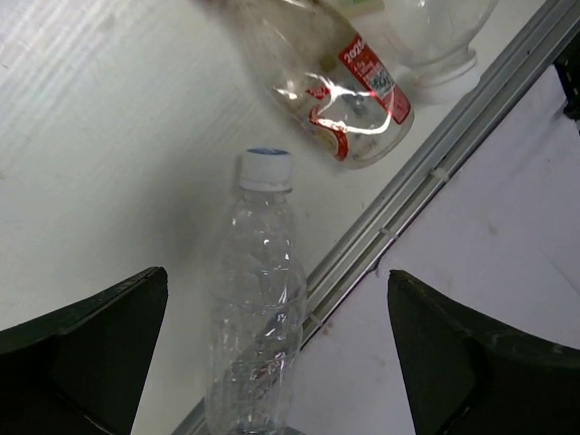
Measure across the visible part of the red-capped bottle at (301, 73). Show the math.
True size ≈ 5.9 cm
Endpoints: (273, 100), (352, 27)
Apparent size = √((352 − 273)² + (100 − 27)²) = 108 px
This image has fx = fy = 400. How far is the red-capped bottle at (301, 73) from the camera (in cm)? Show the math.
Distance from the camera = focal length × true size / apparent size = 400 × 5.9 / 108 = 21.9 cm
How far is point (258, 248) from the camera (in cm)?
29.1
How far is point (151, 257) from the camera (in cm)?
26.4
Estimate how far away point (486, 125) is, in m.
0.322
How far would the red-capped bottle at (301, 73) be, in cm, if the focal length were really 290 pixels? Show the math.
Distance from the camera = focal length × true size / apparent size = 290 × 5.9 / 108 = 15.8 cm
